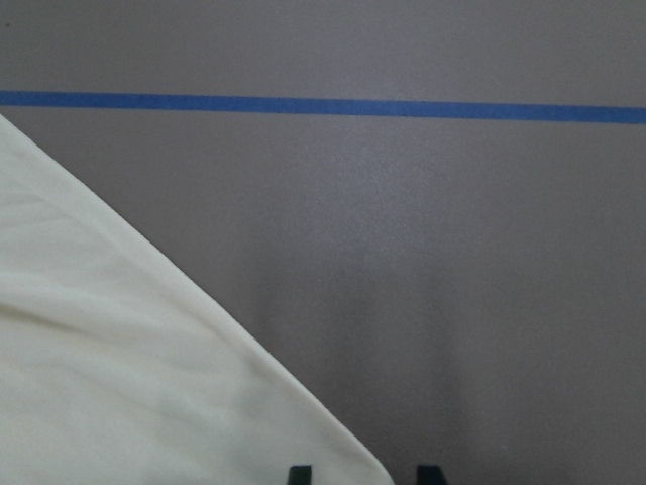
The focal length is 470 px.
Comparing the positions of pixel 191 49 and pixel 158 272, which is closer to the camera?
pixel 158 272

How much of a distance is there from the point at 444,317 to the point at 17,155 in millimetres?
214

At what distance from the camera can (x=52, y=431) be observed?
166 millimetres

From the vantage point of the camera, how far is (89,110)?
0.787 ft

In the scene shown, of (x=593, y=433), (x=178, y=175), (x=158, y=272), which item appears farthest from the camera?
(x=178, y=175)

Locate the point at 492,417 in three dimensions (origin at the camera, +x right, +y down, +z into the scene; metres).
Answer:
(0.059, 0.062, 0.165)

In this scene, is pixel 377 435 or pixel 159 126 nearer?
pixel 377 435

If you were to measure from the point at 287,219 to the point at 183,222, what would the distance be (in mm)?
46

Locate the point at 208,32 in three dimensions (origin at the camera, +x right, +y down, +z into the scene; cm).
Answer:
(-6.5, -11.7, 26.3)

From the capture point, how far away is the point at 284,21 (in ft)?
0.869

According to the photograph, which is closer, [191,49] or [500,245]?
[500,245]

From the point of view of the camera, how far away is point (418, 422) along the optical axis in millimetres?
165

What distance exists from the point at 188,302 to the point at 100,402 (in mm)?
47

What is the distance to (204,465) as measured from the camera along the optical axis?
6.25 inches

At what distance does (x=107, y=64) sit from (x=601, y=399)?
0.280 meters

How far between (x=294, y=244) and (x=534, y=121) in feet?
0.428

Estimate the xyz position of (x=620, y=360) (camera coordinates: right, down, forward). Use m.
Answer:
(0.109, 0.044, 0.172)

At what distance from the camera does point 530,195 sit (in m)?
0.206

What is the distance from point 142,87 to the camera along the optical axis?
0.246 metres

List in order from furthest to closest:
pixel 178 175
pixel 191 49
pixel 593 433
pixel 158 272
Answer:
1. pixel 191 49
2. pixel 178 175
3. pixel 158 272
4. pixel 593 433

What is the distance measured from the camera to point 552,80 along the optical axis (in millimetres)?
236

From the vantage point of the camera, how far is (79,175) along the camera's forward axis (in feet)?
0.726

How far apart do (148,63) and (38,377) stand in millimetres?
168
